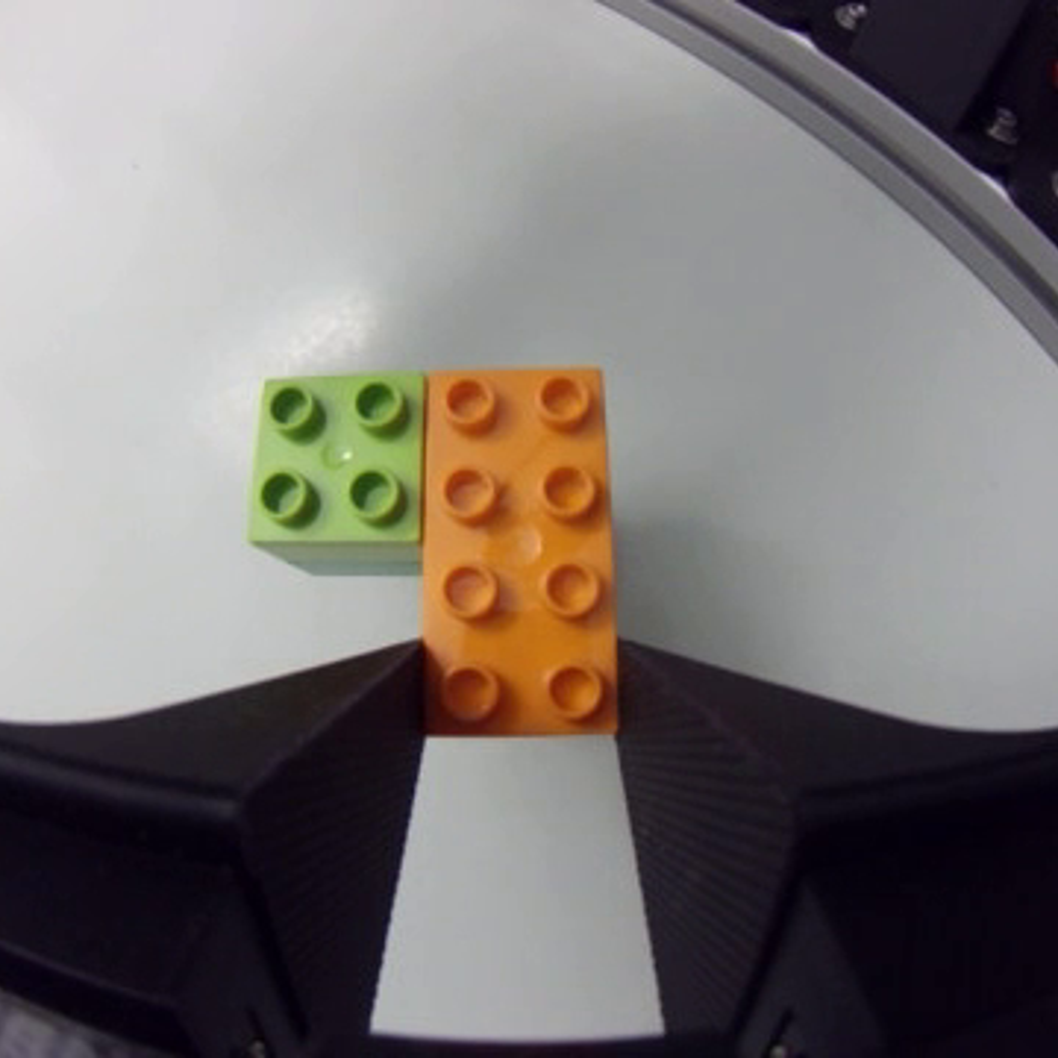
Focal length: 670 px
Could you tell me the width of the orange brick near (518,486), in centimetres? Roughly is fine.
3 centimetres

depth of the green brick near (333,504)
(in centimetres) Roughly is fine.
12 centimetres

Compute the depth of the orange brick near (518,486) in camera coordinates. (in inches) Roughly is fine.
5 inches

